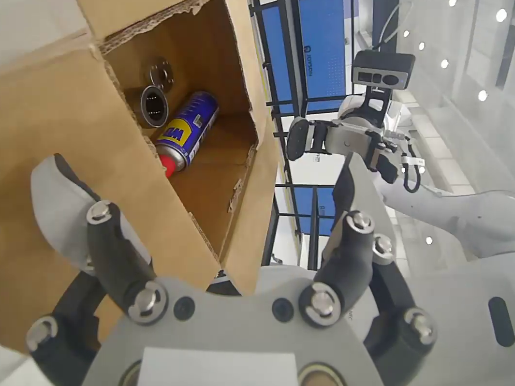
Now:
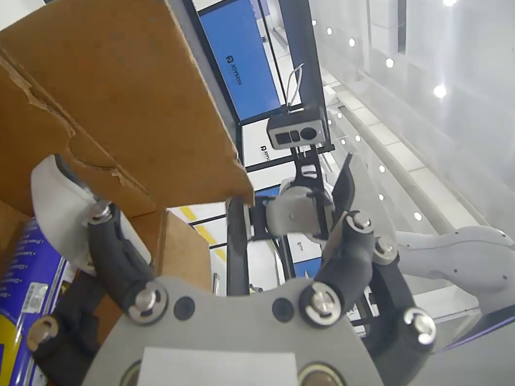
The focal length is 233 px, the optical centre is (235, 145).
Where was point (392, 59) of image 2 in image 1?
[486, 92]
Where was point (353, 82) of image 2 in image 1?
[434, 108]
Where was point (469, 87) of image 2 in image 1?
out of view
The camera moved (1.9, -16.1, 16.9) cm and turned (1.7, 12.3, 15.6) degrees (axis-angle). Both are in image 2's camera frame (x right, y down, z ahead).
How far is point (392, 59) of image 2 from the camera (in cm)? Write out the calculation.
Match in image 1: (486, 92)
Lens distortion: too large to triangulate
Depth ≈ 428.8 cm
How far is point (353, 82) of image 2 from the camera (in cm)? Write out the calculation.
Match in image 1: (434, 108)
Lens distortion: too large to triangulate
Depth ≈ 522.3 cm
